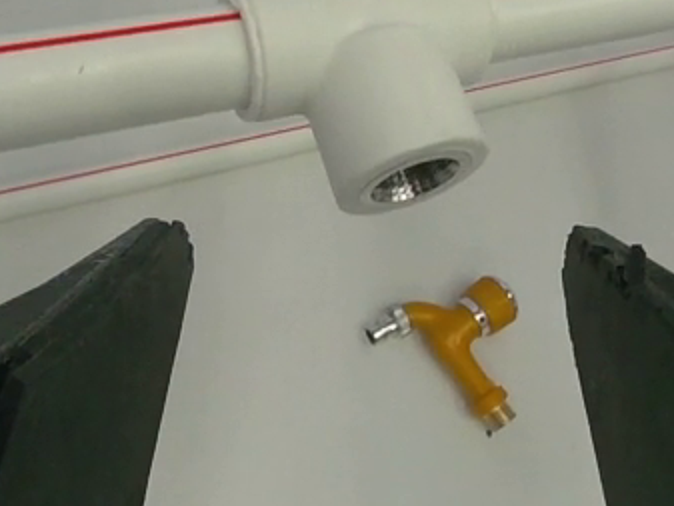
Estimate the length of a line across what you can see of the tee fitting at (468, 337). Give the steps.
Physical size ≈ 7.2 cm
Edge pixels: (444, 368), (507, 288)
Apparent size = √((507 − 444)² + (368 − 288)²) = 102 px
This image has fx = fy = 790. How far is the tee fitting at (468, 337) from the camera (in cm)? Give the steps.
Depth = focal length × physical size / apparent size = 790 × 7.2 / 102 = 55.8 cm
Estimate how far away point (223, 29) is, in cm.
17.8
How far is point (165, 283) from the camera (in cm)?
13.2
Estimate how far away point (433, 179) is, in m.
0.191
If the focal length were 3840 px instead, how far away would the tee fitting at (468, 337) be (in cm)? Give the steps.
Depth = focal length × physical size / apparent size = 3840 × 7.2 / 102 = 271.1 cm
